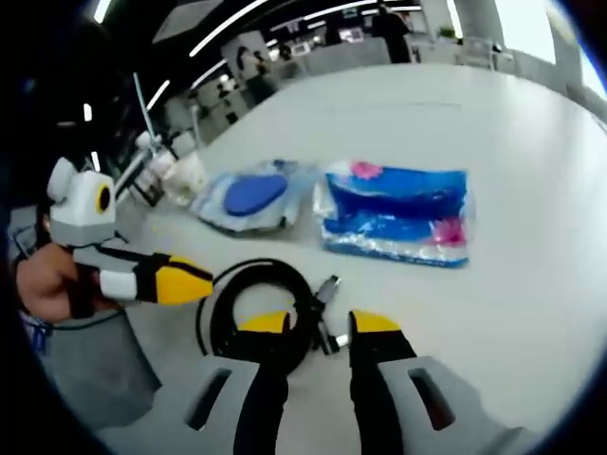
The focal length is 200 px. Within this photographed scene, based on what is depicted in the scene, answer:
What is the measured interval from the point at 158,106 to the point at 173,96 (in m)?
0.411

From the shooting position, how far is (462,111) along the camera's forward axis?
0.791 feet

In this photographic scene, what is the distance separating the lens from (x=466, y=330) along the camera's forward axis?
87mm

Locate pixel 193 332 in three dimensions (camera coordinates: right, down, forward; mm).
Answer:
(-123, 113, 158)

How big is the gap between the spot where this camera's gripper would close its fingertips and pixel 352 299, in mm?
19

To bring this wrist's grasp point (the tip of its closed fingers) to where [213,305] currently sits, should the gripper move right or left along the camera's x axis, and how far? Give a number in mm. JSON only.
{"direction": "left", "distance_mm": 110}

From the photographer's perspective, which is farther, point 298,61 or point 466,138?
point 298,61

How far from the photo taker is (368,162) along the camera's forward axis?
0.224 meters

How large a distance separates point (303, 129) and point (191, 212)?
0.269m

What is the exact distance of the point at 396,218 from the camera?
6.15 inches

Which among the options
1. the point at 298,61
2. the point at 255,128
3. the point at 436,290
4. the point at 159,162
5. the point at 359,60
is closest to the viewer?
the point at 436,290

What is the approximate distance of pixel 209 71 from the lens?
9.565ft

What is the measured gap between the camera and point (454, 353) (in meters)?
0.082

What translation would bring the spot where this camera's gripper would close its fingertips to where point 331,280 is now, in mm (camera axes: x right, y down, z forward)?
(3, -13, 17)

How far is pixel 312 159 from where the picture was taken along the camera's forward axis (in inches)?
10.87

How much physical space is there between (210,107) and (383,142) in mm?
4582

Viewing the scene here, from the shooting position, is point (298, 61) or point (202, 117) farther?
point (202, 117)

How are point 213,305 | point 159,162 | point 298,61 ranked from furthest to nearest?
point 298,61 → point 159,162 → point 213,305

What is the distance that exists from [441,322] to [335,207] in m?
0.129

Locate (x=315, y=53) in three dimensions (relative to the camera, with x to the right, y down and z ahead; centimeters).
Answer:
(1.8, -94.2, 82.3)

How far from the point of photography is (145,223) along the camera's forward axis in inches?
16.74

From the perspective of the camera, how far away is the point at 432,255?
130 mm

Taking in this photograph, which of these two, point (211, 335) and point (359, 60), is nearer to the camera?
point (211, 335)

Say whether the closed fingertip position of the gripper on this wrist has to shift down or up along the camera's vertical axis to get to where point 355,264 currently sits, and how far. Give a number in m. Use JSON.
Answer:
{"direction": "up", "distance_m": 0.022}

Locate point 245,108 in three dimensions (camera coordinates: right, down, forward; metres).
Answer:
(-1.345, -2.304, 3.417)

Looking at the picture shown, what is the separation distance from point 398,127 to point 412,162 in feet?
0.316

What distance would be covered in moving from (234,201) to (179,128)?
15.901ft
